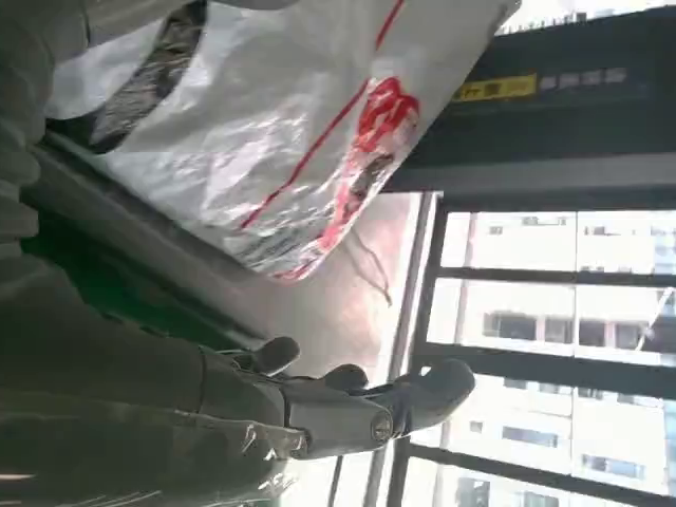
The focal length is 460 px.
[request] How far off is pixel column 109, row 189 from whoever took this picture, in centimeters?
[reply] 26.2 centimeters
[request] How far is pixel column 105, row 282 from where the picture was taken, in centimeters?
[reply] 30.8 centimeters
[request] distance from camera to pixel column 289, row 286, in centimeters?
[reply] 44.7 centimeters
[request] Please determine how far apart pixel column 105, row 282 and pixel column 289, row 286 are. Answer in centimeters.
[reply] 17.7 centimeters
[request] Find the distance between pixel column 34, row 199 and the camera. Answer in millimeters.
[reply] 229 millimeters
